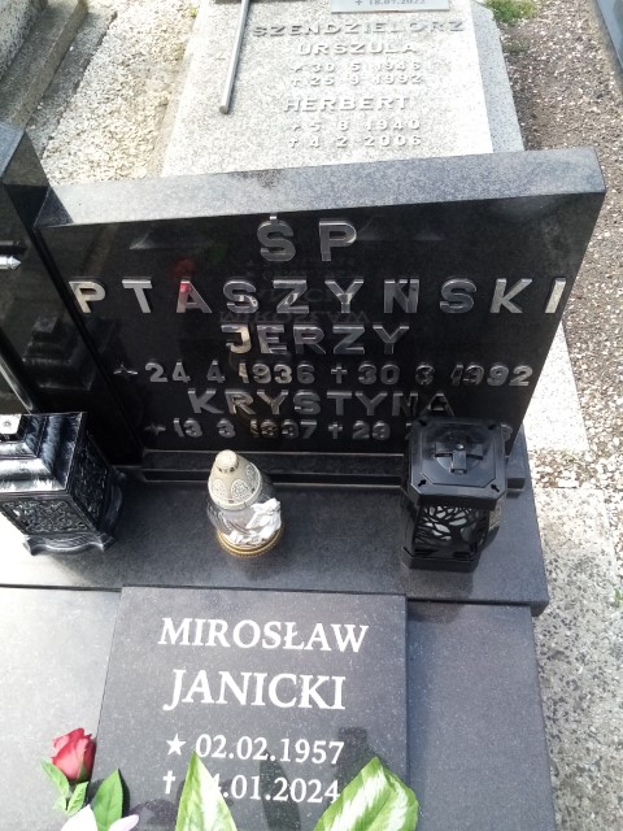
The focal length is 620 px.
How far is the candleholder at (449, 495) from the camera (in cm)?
85.2
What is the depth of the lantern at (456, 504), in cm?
85.2
